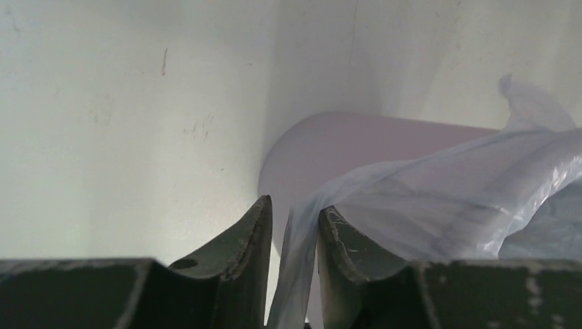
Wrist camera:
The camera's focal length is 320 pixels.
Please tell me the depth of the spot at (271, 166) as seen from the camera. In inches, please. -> Depth: 14.3 inches.
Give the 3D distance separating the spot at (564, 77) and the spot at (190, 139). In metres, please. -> It comes to 0.607 metres.
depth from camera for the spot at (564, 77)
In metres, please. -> I'd estimate 0.518 metres.
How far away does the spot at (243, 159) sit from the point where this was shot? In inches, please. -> Its depth is about 14.2 inches.
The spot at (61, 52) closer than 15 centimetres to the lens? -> No
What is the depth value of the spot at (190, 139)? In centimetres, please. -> 33.4 centimetres.
